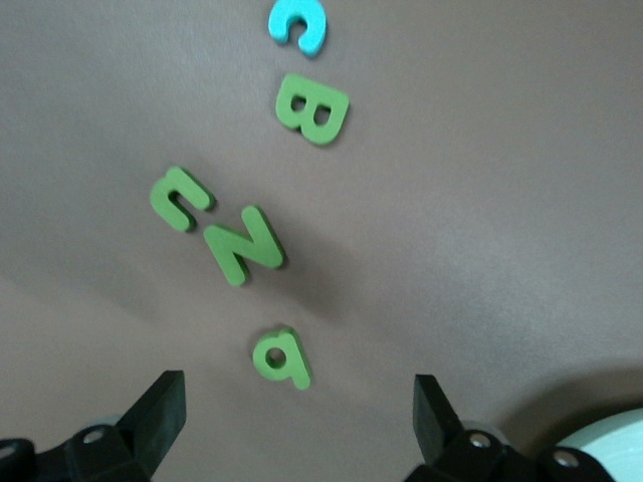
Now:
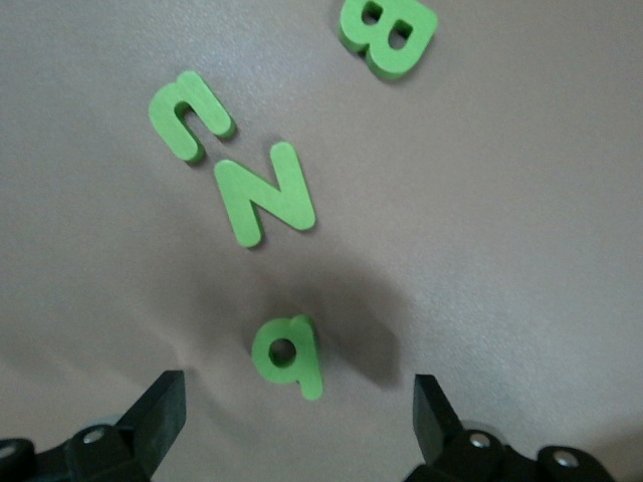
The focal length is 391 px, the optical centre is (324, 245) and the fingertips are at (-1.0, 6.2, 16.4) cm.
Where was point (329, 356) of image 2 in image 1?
[311, 354]
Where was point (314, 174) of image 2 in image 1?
[278, 225]
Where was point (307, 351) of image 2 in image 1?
[294, 354]
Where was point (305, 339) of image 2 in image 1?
[291, 345]
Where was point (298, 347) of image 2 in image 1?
[287, 352]
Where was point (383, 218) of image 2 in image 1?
[336, 249]
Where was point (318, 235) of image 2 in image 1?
[289, 269]
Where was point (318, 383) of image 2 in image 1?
[306, 376]
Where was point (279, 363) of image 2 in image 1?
[275, 365]
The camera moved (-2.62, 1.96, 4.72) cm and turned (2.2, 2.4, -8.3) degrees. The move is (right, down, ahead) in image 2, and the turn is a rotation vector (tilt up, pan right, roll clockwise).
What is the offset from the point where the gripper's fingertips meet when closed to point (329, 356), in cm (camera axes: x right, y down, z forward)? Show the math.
In image 1: (311, 354)
Lens distortion: small
Corrected for the turn = (311, 354) rotated by (-2.2, -2.4, 8.3) degrees = (277, 366)
Parallax in x = 277 − 329 = -52 px
Pixels from centre = 277 − 324 = -47 px
Depth = (focal length × move right − pixels from centre × move ahead) ÷ parallax = (391 × (-2.62) − (-47) × 4.72) ÷ (-52) = (-1024.42 − (-221.84)) ÷ (-52) = -802.58 ÷ (-52) = 15.4 cm
Right of the camera = (x − centre x) × depth ÷ focal length = (329 − 324) × 15.4 ÷ 391 = 0.2 cm
Down from the camera = (y − centre y) × depth ÷ focal length = (356 − 245) × 15.4 ÷ 391 = 4.4 cm
Offset = (right, down, depth) − fingertips = (0.2, 4.4, 15.4) − (-1.0, 6.2, 16.4) = (1.2, -1.8, -1.0) cm
If I closed now, would that point be between the fingertips? no
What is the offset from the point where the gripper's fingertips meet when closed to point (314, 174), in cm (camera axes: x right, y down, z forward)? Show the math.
In image 1: (278, 225)
Lens distortion: small
Corrected for the turn = (278, 225) rotated by (-2.2, -2.4, 8.3) degrees = (264, 232)
Parallax in y = 232 − 174 = 58 px
Pixels from centre = 232 − 245 = -13 px
Depth = (focal length × move down − pixels from centre × move ahead) ÷ parallax = (391 × 1.96 − (-13) × 4.72) ÷ 58 = (766.36 − (-61.36)) ÷ 58 = 827.72 ÷ 58 = 14.3 cm
Right of the camera = (x − centre x) × depth ÷ focal length = (314 − 324) × 14.3 ÷ 391 = -0.4 cm
Down from the camera = (y − centre y) × depth ÷ focal length = (174 − 245) × 14.3 ÷ 391 = -2.6 cm
Offset = (right, down, depth) − fingertips = (-0.4, -2.6, 14.3) − (-1.0, 6.2, 16.4) = (0.6, -8.8, -2.1) cm
If I closed now, would that point be between the fingertips? no
